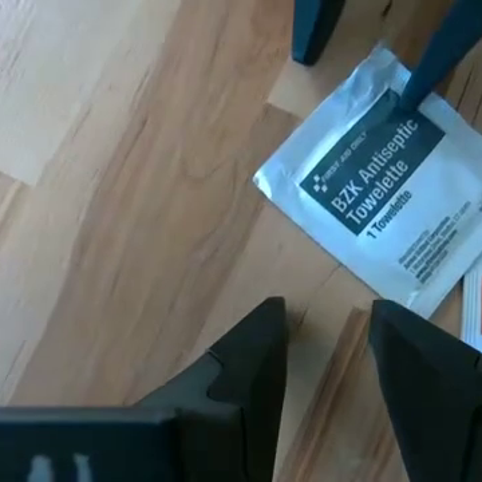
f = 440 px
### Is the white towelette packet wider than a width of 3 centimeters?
Yep

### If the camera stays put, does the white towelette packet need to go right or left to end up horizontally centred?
left

